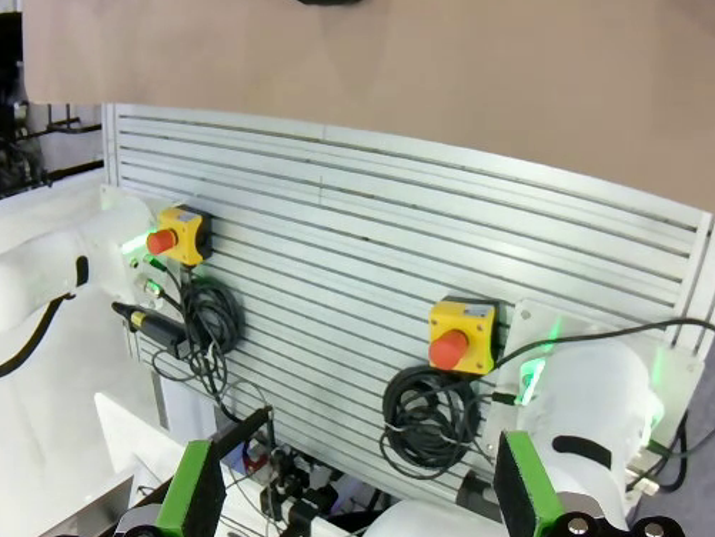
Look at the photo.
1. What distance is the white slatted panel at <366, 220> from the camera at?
27.1 inches
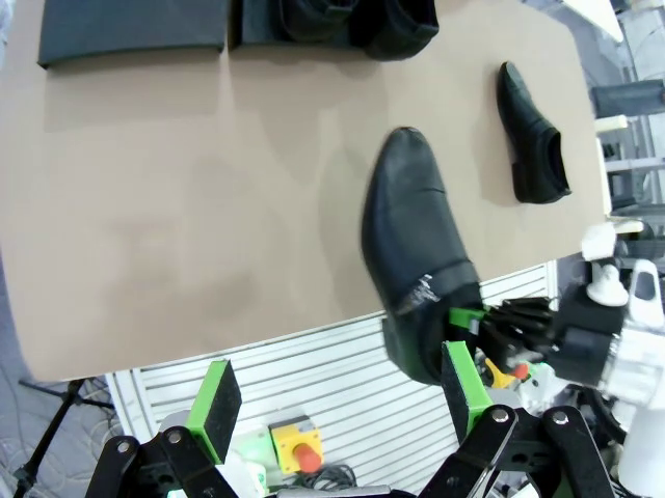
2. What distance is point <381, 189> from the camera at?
14.0 inches
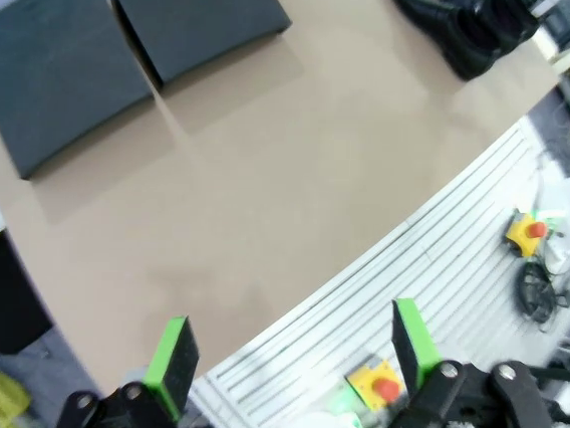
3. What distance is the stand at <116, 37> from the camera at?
16.2 inches
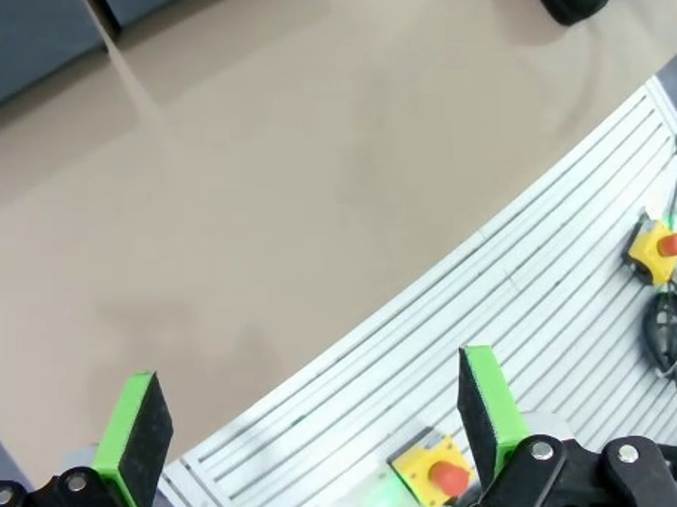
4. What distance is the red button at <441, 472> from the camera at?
23.4 inches
